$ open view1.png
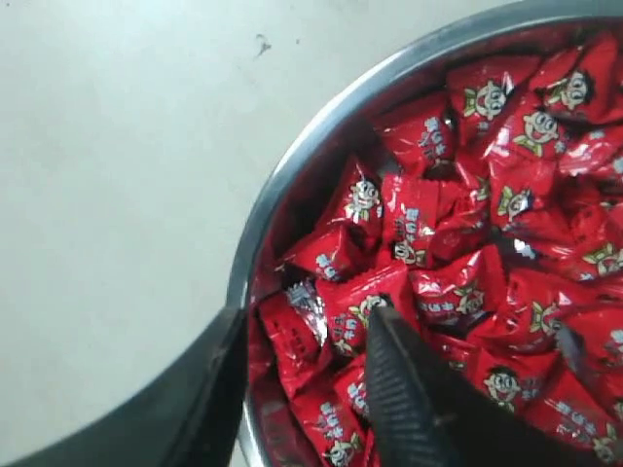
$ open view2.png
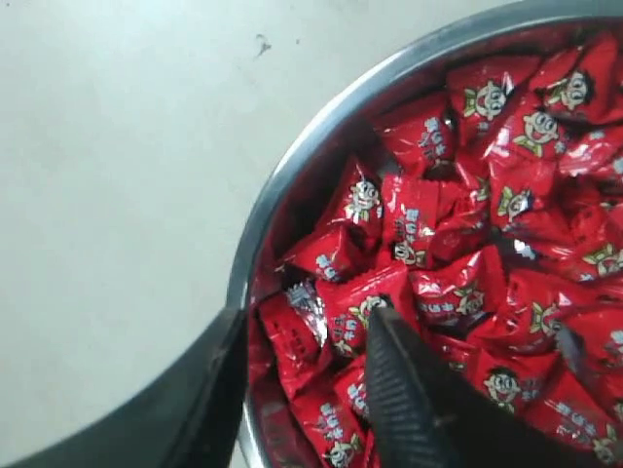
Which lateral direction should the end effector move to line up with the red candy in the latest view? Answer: right
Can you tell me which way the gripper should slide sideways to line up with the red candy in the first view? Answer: right
